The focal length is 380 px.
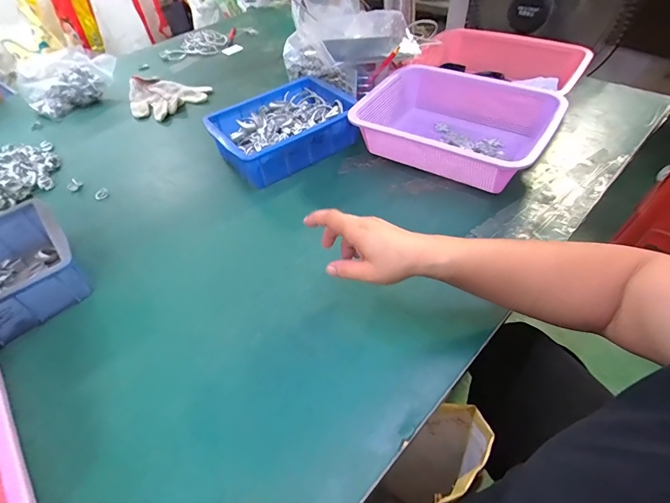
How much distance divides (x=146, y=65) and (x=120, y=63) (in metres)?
0.081

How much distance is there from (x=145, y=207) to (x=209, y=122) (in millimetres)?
188

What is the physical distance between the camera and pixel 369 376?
411 mm

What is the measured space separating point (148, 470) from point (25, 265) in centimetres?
37.8

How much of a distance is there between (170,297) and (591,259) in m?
0.488

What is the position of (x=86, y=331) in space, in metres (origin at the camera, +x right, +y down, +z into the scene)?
(-0.313, 0.100, 0.472)

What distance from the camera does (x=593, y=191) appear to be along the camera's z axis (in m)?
0.583

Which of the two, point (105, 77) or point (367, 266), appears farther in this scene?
point (105, 77)

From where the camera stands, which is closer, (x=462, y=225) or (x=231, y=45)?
(x=462, y=225)

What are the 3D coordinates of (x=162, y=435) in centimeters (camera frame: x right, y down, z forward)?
(-17.7, 18.8, 38.5)

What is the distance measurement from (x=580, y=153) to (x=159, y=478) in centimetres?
75.5

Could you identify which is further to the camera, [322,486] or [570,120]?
[570,120]

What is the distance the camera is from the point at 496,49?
2.687 feet

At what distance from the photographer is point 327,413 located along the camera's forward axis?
0.387 metres

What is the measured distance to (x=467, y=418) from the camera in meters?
0.528

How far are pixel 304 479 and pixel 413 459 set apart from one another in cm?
38.2

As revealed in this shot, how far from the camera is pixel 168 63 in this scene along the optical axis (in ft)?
3.348

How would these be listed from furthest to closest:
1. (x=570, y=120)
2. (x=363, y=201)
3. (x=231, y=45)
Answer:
(x=231, y=45), (x=570, y=120), (x=363, y=201)

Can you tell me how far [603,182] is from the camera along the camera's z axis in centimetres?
60.1

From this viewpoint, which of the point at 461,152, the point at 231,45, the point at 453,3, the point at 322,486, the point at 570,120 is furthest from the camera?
the point at 231,45

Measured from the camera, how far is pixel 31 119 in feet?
2.801

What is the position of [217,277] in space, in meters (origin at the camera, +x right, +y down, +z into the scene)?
(-0.161, 0.035, 0.512)

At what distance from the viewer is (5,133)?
819mm
